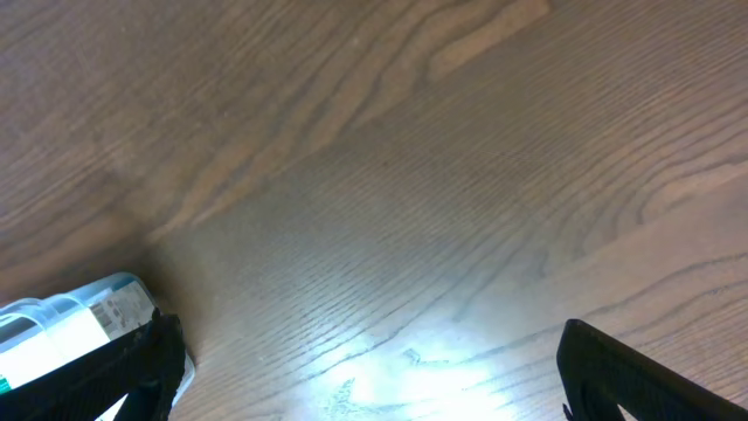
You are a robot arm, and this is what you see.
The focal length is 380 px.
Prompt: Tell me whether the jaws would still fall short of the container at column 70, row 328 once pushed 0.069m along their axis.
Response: Yes.

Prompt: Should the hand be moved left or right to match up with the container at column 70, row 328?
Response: Left.

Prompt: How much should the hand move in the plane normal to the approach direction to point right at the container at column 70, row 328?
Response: Left by 0.202m, then down by 0.106m.

